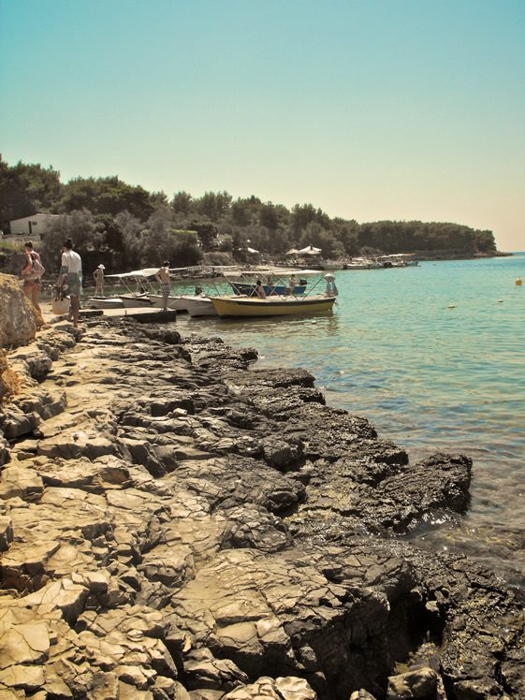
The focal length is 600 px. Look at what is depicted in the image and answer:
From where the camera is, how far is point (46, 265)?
65.1 metres

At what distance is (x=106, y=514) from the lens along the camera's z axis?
16.3ft

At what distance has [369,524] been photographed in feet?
22.7

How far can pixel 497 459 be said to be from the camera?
9492mm

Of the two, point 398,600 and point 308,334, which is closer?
point 398,600

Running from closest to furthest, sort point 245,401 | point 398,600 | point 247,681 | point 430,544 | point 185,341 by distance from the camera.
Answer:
point 247,681, point 398,600, point 430,544, point 245,401, point 185,341

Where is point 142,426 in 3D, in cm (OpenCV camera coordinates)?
(-156, 99, 788)

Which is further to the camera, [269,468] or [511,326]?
[511,326]

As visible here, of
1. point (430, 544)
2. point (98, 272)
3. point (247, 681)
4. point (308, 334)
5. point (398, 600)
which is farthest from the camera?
point (98, 272)

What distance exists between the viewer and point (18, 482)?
512cm

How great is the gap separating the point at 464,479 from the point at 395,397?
18.9 ft

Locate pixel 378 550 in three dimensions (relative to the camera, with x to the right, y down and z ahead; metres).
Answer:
(1.06, 1.84, 5.53)

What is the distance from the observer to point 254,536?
5461 mm

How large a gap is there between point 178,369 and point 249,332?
14.5 m

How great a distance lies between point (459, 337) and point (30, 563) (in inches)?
875

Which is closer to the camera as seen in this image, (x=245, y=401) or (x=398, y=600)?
(x=398, y=600)

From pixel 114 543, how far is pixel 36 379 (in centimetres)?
515

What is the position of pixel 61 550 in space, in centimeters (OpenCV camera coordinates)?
(-141, 140, 422)

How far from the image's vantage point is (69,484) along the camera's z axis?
540 centimetres

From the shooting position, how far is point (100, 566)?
422 centimetres

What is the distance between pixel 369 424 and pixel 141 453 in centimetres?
498

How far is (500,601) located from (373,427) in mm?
5257

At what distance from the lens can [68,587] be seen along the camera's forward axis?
3.77m
